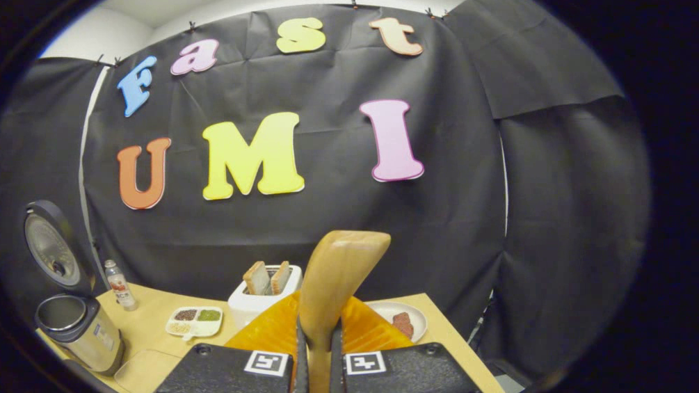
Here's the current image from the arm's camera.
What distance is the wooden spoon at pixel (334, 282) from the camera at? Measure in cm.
Close to 9 centimeters.
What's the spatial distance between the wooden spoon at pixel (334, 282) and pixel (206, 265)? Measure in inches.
Best guess: 30 inches.
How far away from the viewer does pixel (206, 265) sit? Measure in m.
Around 0.63 meters.
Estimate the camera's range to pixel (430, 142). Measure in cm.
Pixel (430, 142) sits about 71 centimeters away.
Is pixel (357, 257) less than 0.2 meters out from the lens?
Yes.
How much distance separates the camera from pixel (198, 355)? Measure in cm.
It's roughly 5 centimeters from the lens.
